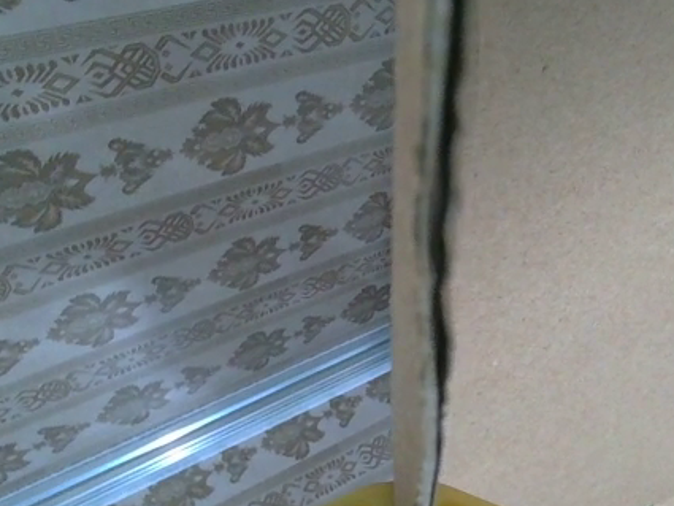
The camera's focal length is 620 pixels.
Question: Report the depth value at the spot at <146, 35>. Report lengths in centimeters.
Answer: 38.6 cm

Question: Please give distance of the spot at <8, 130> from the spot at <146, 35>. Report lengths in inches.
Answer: 3.9 in

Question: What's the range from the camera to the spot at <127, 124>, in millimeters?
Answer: 421 mm

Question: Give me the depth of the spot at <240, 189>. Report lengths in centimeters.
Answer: 50.6 cm

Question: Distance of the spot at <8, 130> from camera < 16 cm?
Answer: No

